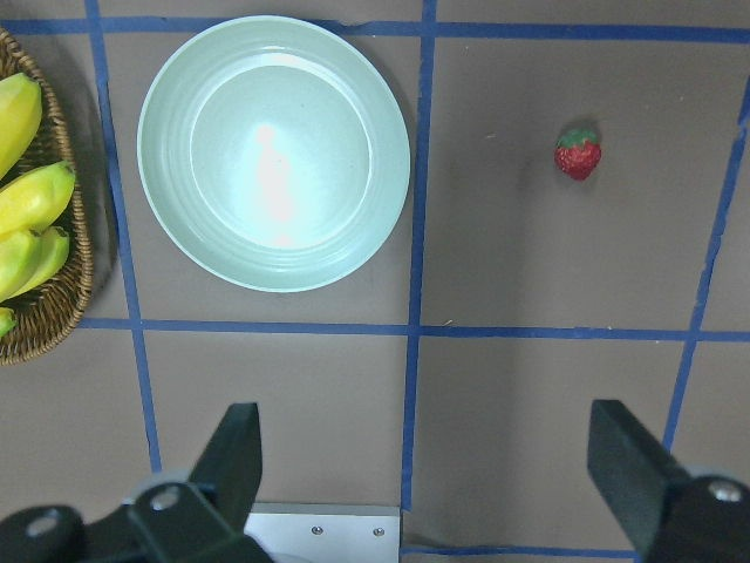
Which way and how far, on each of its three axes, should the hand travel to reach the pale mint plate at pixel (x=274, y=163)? It's 10.1 cm to the left, 7.2 cm up and 27.6 cm forward.
